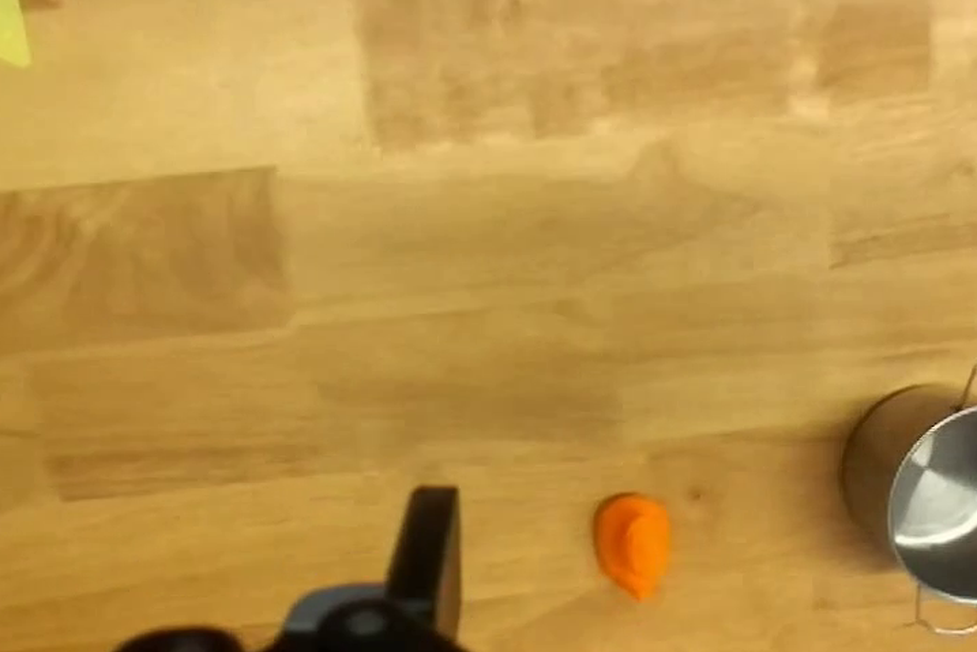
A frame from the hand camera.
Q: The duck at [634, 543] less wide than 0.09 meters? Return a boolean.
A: True
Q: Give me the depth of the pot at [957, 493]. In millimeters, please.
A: 522
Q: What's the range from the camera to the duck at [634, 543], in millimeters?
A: 504
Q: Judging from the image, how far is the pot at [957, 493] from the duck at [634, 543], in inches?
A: 6.8
